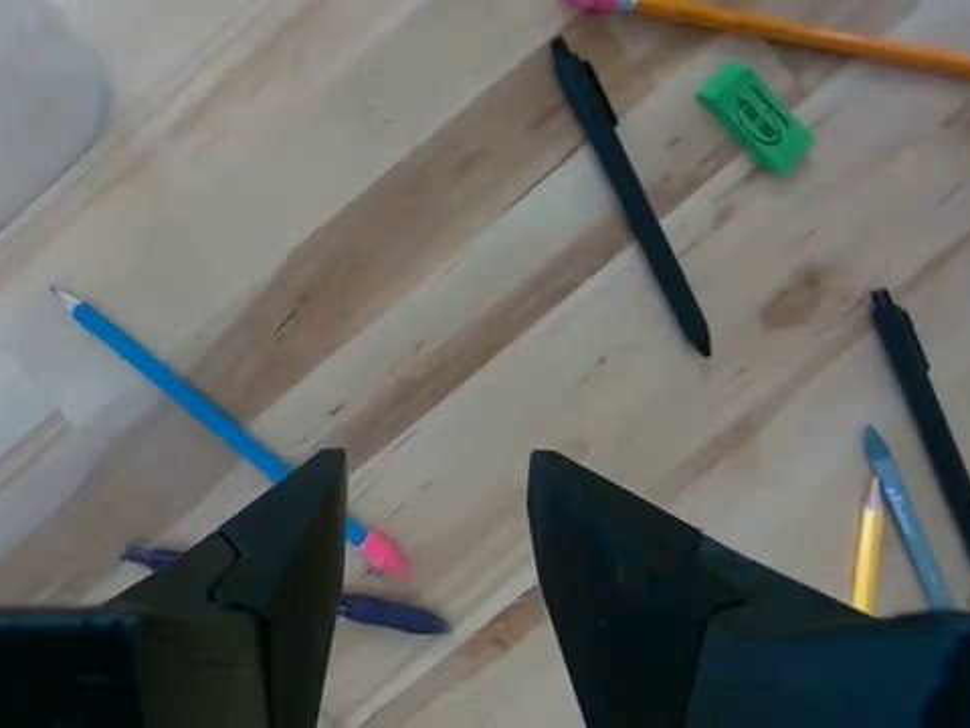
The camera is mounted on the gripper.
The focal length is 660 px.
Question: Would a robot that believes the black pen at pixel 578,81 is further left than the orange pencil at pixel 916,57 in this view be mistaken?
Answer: No

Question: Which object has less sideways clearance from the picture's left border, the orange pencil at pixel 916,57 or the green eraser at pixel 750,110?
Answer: The green eraser

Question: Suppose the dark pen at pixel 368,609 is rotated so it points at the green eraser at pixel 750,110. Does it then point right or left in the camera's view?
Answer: Right

